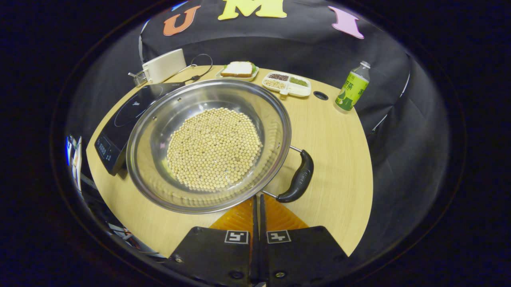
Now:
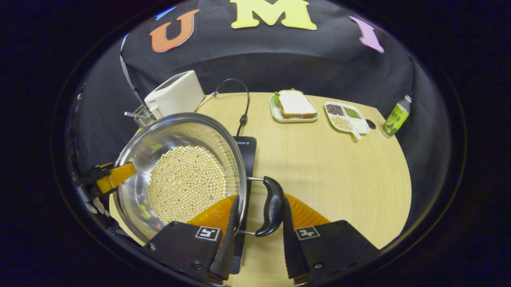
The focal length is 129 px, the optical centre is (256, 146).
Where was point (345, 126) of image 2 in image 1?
[277, 86]
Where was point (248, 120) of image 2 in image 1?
[199, 78]
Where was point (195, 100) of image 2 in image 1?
[176, 68]
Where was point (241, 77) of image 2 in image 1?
[218, 55]
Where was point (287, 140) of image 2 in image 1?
hidden
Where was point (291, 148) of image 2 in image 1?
hidden
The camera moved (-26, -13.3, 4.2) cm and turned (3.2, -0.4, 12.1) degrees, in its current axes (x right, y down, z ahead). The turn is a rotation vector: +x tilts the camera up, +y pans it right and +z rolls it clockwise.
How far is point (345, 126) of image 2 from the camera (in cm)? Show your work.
Same point in image 1: (277, 86)
Lens distortion: too large to triangulate
Estimated depth ≈ 33.5 cm
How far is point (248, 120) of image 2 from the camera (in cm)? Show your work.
Same point in image 1: (199, 78)
Lens distortion: too large to triangulate
Estimated depth ≈ 39.5 cm
